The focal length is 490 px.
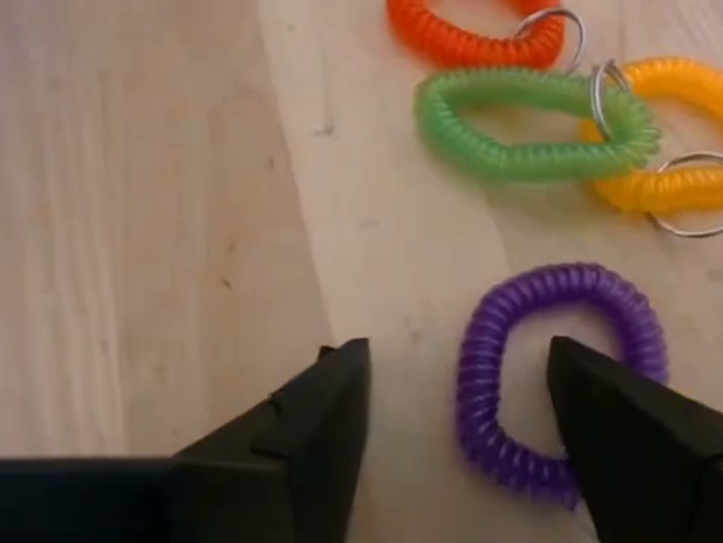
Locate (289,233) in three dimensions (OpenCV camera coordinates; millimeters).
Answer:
(-16, -9, 114)

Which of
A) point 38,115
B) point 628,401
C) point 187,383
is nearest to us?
point 628,401

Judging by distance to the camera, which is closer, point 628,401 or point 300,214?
point 628,401

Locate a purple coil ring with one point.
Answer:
[482, 370]

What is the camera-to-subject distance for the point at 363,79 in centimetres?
12.7

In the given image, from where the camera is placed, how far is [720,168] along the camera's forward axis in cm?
11.1

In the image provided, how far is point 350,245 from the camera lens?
112mm

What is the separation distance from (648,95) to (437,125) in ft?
0.199

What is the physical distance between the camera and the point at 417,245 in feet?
0.368

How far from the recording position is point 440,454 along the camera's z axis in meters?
0.098

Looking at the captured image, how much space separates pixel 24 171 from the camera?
11.9cm

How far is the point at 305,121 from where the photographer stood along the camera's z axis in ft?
0.405

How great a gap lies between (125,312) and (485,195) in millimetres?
85

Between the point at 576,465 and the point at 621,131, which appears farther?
the point at 621,131

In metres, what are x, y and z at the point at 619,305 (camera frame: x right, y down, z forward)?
(0.057, 0.007, 0.101)

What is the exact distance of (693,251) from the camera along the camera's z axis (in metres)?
0.111

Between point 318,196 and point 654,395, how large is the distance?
0.265 feet

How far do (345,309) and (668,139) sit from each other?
95mm
